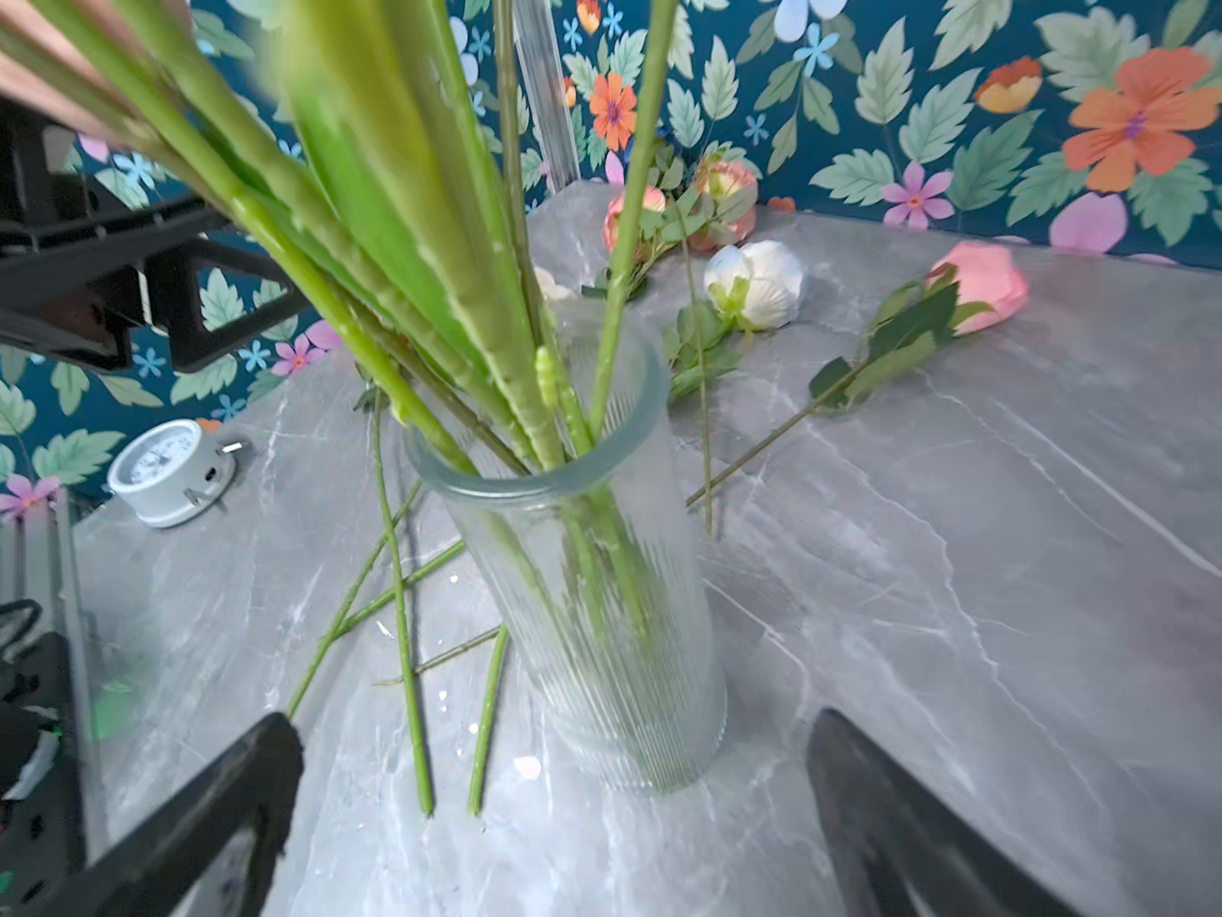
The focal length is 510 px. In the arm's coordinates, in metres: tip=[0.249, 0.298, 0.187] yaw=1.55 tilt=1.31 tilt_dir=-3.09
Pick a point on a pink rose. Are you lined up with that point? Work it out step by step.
Pink rose: pixel (990, 281)
Where the gripper would land, going straight down: (650, 916)
Error right in the picture ≈ 0.265 m
Error up in the picture ≈ 0.277 m
Picture right, in the arm's axes = (cos(yaw), sin(yaw)) = (cos(1.55), sin(1.55)) = (0.021, 1.000)
Picture up, in the arm's axes = (-sin(yaw), cos(yaw)) = (-1.000, 0.021)
Move = error right · picture right + error up · picture up = 0.265 · (0.021, 1.000) + 0.277 · (-1.000, 0.021) = (-0.271, 0.271) m
Target = tip + move = (0.249, 0.298) + (-0.271, 0.271) = (-0.022, 0.569) m
Length of the move = √((-0.271)² + 0.271²) = 0.383 m
Lined up (within 0.02 m)? 0.383 ≥ 0.02, so no
